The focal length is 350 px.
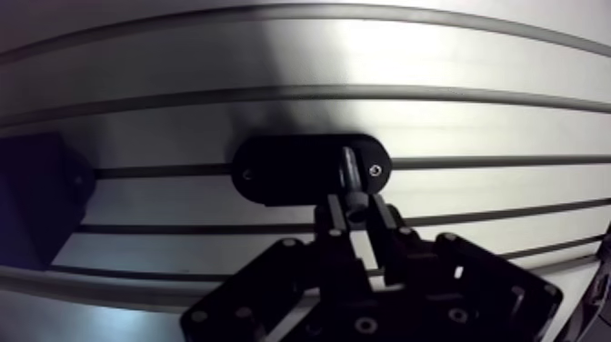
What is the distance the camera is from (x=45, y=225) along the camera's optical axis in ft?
0.62

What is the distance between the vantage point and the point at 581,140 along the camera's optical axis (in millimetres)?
225

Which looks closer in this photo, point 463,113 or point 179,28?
point 179,28

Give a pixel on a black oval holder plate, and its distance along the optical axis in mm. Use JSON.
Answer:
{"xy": [281, 171], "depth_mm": 220}

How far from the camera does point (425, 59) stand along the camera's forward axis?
0.20 meters

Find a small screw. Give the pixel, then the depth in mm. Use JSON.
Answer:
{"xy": [376, 170], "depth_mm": 224}

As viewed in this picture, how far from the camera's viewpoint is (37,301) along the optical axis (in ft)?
0.93

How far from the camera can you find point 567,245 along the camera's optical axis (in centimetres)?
28.2

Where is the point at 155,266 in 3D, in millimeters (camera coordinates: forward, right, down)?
(271, -116, 78)

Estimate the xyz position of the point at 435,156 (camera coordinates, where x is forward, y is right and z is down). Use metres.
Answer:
(0.233, 0.101, -0.013)

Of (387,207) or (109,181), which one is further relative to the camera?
(109,181)

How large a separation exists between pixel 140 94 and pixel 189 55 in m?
0.04

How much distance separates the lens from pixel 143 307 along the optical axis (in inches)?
11.08

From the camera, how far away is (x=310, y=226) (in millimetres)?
258

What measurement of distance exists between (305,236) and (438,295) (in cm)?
17.0

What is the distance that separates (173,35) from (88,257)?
0.21 metres

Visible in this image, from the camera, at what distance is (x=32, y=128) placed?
0.21 m

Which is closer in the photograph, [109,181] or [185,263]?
[109,181]

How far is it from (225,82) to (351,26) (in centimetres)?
8.2
